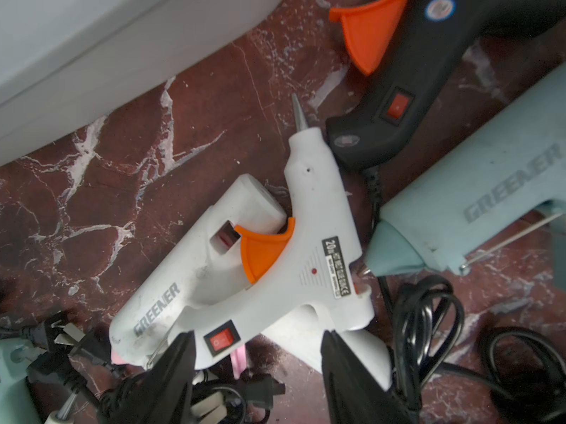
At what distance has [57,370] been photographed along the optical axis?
0.581 feet

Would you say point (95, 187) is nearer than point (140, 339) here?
No

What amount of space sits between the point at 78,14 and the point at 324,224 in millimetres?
133

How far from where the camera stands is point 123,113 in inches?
6.89

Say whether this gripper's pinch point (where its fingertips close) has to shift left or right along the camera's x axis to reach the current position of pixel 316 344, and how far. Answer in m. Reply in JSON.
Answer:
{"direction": "right", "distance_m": 0.029}

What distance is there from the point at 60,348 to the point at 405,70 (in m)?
0.31

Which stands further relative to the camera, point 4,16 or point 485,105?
point 485,105

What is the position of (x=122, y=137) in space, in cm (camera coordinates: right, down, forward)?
(-12.9, -5.6, 17.7)

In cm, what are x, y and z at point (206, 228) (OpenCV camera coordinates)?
(-4.5, 0.9, 13.6)

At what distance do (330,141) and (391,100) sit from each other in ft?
0.11

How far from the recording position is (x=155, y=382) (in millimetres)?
65

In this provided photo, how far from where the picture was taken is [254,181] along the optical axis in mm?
143

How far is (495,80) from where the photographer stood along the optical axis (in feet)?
0.50

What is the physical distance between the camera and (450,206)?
12.1 centimetres

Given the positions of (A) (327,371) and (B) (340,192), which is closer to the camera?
(A) (327,371)

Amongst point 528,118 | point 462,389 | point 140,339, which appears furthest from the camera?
point 462,389

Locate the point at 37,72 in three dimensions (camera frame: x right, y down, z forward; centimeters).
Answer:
(-10.1, -5.4, 8.6)

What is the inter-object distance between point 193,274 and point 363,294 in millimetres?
97

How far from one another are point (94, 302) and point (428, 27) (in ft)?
0.95

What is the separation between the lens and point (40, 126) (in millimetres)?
136

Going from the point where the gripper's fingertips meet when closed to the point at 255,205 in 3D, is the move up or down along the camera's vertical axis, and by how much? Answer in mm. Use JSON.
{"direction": "up", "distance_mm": 53}

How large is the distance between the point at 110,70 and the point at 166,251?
0.390 feet

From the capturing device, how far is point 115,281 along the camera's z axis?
7.39 inches

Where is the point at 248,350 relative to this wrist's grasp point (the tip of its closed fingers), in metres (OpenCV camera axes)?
(-0.017, 0.049, 0.086)

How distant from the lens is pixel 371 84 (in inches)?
5.33

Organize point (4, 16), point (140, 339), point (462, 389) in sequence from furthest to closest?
point (462, 389) > point (140, 339) > point (4, 16)

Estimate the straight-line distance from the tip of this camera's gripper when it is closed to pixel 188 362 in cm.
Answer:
2.7
